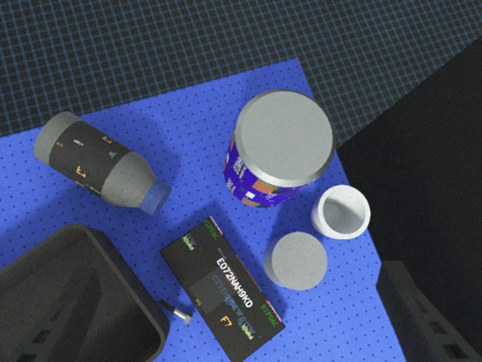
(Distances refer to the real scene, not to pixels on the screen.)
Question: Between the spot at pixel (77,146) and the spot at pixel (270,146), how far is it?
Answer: 6.3 inches

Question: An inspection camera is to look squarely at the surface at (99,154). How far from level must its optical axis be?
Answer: 81°

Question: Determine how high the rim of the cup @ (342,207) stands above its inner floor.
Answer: 1.6 inches

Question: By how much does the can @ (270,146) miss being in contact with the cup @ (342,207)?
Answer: 0.7 inches

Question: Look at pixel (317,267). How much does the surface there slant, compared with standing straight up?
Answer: 90°

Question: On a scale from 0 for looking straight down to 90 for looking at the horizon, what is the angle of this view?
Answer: 14°

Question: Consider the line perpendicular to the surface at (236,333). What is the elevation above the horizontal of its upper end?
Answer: 90°

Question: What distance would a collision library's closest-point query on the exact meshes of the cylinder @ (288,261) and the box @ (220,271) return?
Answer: 0.6 inches

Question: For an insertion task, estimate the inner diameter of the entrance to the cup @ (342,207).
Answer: 1.5 inches

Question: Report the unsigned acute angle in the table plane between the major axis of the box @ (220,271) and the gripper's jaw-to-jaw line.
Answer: 56°

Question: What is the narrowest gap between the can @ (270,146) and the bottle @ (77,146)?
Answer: 2.0 inches

